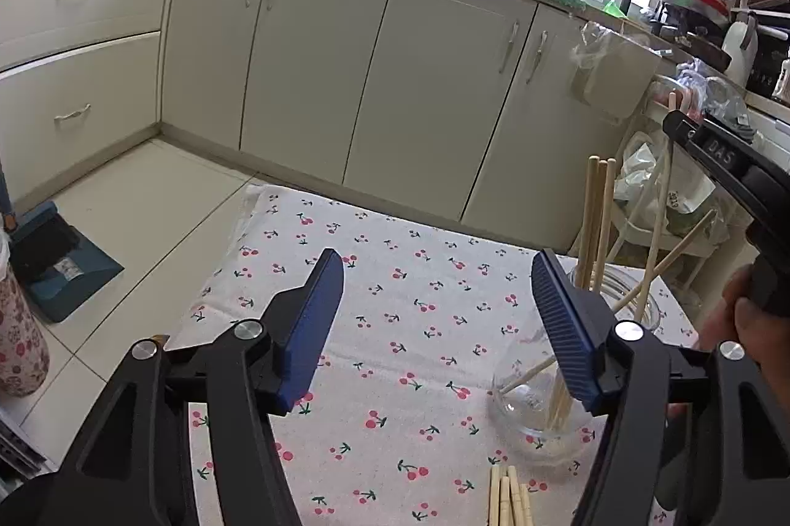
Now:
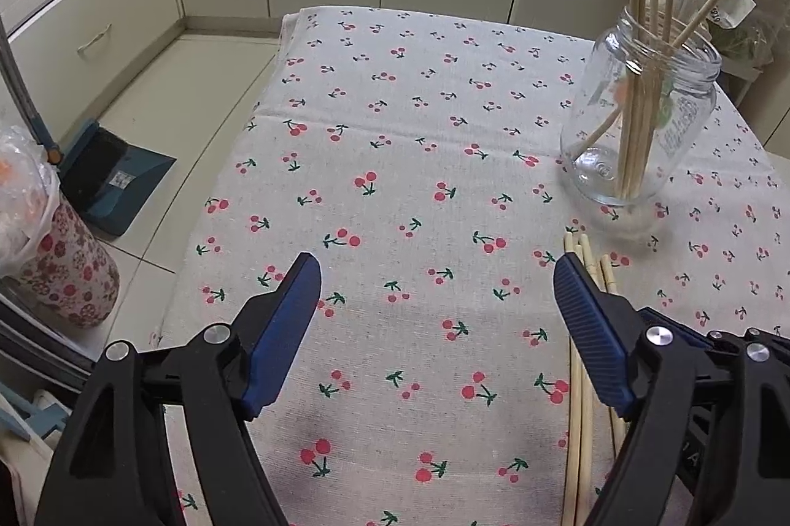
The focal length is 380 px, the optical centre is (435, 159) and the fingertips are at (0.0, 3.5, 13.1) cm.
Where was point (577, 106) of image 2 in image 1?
[518, 335]
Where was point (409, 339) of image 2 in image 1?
out of view
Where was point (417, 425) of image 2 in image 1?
out of view
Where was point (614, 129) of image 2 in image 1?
[546, 375]
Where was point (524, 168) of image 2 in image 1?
[455, 400]
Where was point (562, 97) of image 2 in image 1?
[504, 321]
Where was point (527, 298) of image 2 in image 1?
[443, 520]
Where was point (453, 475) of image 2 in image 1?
out of view
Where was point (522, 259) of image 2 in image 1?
[442, 486]
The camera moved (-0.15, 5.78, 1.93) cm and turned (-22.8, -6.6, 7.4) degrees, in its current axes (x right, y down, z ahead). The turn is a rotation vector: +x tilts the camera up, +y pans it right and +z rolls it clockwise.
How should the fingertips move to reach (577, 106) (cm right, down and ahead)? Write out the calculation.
Match in image 1: (518, 335)
Lens distortion: too large to triangulate
Estimated depth ≈ 22.9 cm
Right of the camera ≈ 9.1 cm
Down from the camera ≈ -3.4 cm
From the fingertips = (right, down, depth) − fingertips = (9.1, -3.4, 22.9) − (0.0, 3.5, 13.1) = (9.1, -6.9, 9.8) cm
Would closing now pinch that exact spot? no
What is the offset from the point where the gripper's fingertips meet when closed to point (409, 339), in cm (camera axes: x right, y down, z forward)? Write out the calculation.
Match in image 1: out of view, so can't triangulate
Estimated depth ≈ 15.9 cm
Right of the camera ≈ -1.2 cm
Down from the camera ≈ 8.2 cm
From the fingertips = (right, down, depth) − fingertips = (-1.2, 8.2, 15.9) − (0.0, 3.5, 13.1) = (-1.2, 4.7, 2.8) cm
Would closing now pinch that exact spot? no
